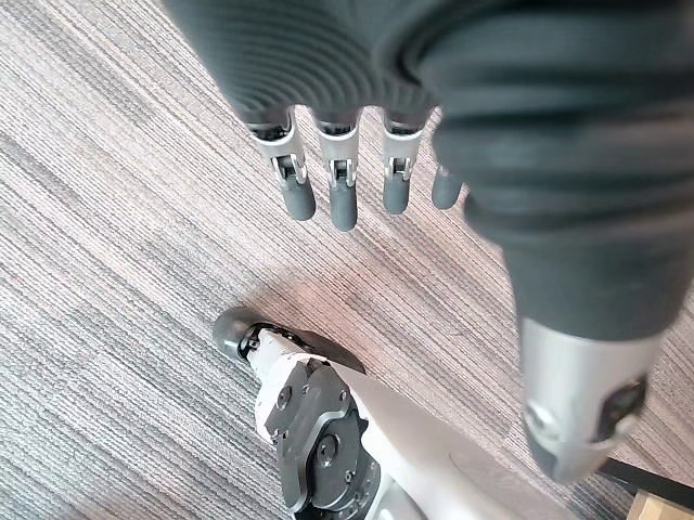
nearer to lens (pixel (613, 405) / pixel (262, 135)) ... pixel (613, 405)
dist pixel (397, 243) to pixel (262, 135) ... 37.6 cm
pixel (397, 243) camera depth ... 48.4 cm
pixel (318, 95) range from camera ... 8.0 cm
pixel (218, 79) camera depth ... 7.9 cm
depth at pixel (620, 382) ... 6.2 cm
distance from camera to pixel (541, 346) ... 6.9 cm
